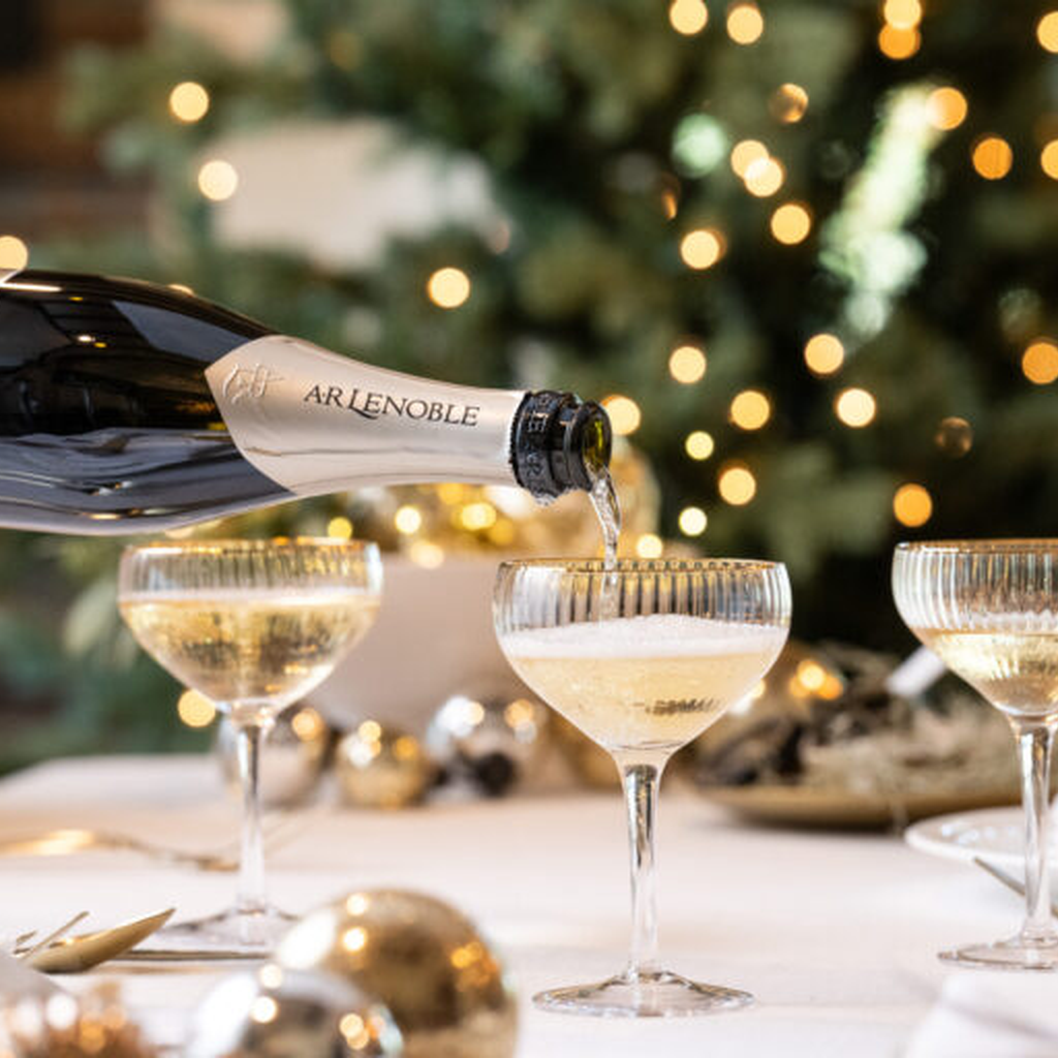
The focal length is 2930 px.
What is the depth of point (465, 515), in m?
1.680
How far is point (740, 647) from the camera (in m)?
0.994
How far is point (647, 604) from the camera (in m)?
0.987
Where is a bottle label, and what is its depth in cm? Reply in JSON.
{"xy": [358, 422], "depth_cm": 111.3}
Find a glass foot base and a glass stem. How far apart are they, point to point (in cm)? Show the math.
Glass foot base: pixel (643, 997), depth ≈ 95.0 cm
Glass stem: pixel (1036, 827), depth ≈ 103.1 cm
Gap across the image ≈ 14.9 cm
Depth gap = 103.1 − 95.0 = 8.1 cm
Total distance = √(gap across the image² + depth gap²) = √(14.9² + 8.1²) = 17.0 cm
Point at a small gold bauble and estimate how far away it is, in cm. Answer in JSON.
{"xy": [383, 767], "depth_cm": 150.5}
